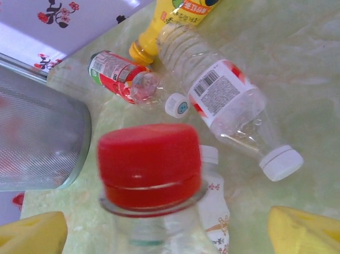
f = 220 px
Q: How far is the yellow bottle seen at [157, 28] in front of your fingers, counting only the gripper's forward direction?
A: 28.0 centimetres
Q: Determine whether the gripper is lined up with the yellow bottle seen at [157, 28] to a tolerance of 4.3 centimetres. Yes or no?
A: no
